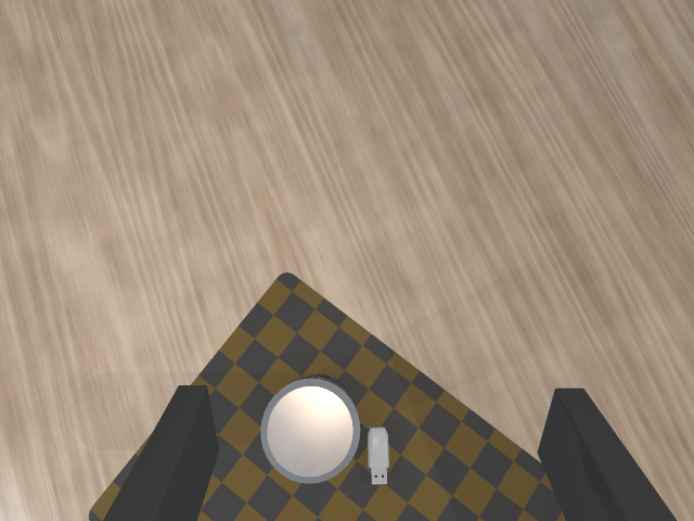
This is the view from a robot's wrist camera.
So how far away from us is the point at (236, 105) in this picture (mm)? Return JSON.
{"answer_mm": 429}
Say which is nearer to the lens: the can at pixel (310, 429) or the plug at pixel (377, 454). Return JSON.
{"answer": "can"}
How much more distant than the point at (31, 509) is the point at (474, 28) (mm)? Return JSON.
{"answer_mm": 104}
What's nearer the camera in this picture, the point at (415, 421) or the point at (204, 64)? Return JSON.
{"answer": "point at (415, 421)"}
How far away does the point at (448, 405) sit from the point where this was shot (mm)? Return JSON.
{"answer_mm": 373}
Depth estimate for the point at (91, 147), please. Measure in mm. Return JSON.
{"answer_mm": 417}
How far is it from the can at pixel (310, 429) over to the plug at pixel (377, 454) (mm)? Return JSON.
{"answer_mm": 136}
